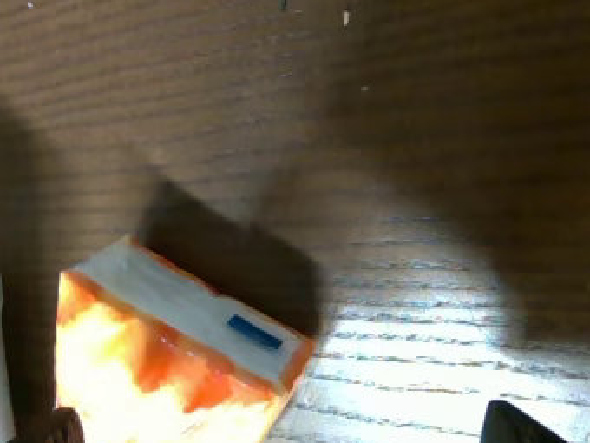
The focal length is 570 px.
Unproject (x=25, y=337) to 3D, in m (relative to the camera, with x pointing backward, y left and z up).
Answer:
(-0.160, 0.079, -0.034)

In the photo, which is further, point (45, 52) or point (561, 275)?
point (45, 52)

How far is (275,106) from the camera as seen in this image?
0.117 metres

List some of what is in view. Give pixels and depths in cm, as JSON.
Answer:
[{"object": "orange packet", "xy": [163, 393], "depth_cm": 10.6}]

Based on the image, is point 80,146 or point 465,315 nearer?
point 465,315

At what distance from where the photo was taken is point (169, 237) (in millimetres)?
133

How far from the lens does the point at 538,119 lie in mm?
100

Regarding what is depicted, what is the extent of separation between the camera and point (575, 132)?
0.322 feet

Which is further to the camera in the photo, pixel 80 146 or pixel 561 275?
pixel 80 146

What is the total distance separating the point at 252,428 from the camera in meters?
0.106

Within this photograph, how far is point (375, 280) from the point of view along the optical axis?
11.7 centimetres

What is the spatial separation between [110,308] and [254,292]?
34 mm

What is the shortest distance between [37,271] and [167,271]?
0.051 meters

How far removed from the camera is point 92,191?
5.47 inches

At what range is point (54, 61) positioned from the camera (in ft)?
0.441

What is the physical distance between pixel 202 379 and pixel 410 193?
0.175 feet

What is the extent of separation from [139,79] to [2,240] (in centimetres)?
6.6

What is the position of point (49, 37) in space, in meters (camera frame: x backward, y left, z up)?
(-0.133, 0.059, 0.044)
